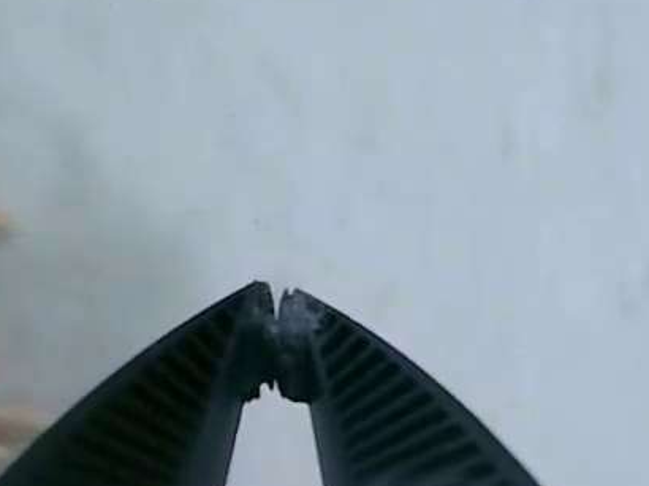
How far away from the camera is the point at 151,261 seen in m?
0.18

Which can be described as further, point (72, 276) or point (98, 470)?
point (72, 276)

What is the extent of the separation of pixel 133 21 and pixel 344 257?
84 mm

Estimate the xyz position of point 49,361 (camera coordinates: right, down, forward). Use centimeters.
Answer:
(-6.7, 2.9, 17.4)

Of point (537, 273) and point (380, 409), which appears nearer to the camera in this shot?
point (380, 409)

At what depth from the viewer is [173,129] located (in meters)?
0.19

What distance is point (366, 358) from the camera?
114 mm

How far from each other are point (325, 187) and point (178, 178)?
39 millimetres

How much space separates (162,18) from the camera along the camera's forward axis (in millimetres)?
188

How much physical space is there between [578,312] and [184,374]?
5.40 inches

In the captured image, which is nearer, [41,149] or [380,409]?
[380,409]

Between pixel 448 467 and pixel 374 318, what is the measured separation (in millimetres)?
103

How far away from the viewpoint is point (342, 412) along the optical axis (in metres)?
0.10

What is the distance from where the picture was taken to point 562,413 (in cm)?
20.6

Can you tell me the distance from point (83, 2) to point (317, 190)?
0.08m

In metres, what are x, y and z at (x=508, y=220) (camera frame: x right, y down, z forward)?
(0.053, -0.006, 0.208)

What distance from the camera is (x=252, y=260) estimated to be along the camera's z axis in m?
0.19

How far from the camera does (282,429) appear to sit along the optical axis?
188mm

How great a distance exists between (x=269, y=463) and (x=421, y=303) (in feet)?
0.19

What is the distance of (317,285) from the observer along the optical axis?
0.19 metres

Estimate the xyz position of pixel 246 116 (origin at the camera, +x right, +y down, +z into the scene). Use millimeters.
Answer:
(-21, -34, 191)
